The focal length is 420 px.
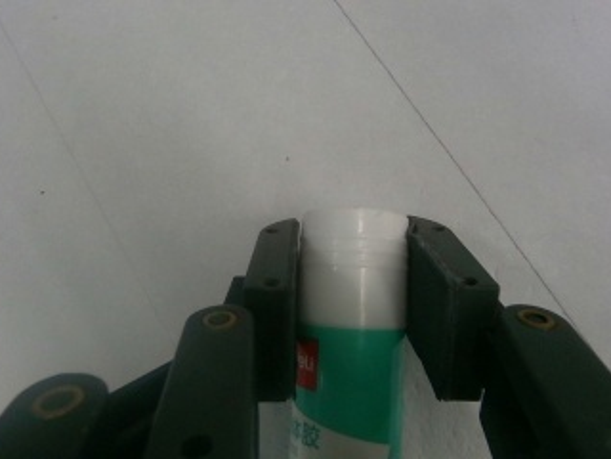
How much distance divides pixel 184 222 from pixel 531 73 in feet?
0.355

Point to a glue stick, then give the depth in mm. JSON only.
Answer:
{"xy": [350, 316], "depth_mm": 75}

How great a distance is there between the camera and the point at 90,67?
12.8 centimetres

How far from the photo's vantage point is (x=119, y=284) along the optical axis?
0.117m

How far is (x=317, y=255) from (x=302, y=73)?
0.066 metres

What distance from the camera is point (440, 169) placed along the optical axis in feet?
0.377

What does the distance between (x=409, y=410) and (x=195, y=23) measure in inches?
5.00

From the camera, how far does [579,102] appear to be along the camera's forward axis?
0.376 ft

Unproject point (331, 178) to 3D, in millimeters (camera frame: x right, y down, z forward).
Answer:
(7, -14, 117)

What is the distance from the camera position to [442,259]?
0.075 meters

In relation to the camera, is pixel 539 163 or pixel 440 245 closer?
pixel 440 245

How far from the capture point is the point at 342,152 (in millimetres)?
118

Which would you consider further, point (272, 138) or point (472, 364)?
point (272, 138)

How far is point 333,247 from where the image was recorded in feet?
0.260

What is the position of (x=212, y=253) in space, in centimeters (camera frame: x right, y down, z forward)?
(-2.6, 0.7, 11.6)

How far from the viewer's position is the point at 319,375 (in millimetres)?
74

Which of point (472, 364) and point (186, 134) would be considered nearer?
point (472, 364)
